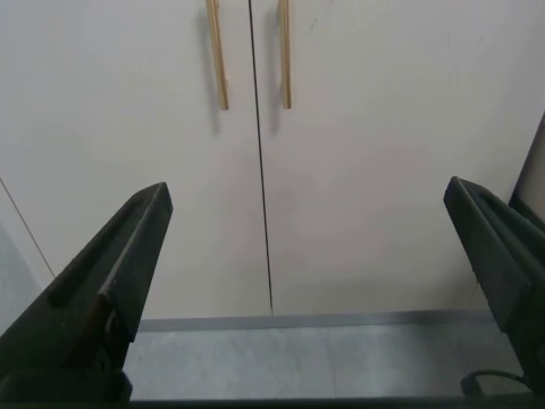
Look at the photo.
1. How far back from the lens is pixel (177, 310)? Roughly is fine.
30 in
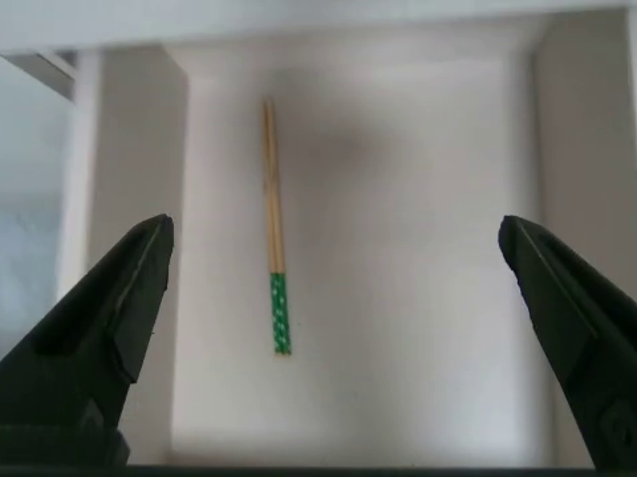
2. How far back from the lens is the drawer floor at (417, 265)? Roughly is fine.
15 in
